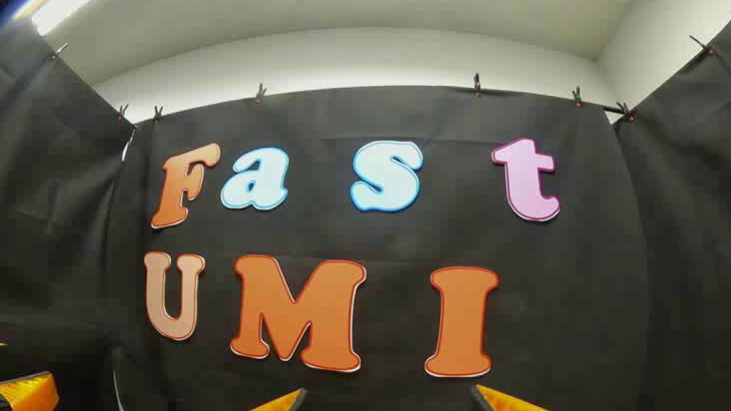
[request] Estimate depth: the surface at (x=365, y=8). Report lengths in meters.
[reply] 1.591 meters.
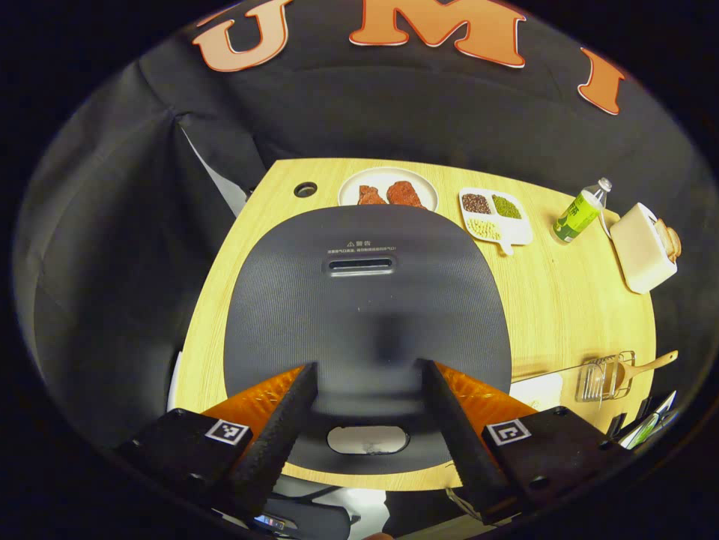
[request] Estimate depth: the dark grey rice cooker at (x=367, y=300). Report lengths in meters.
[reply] 0.176 meters.
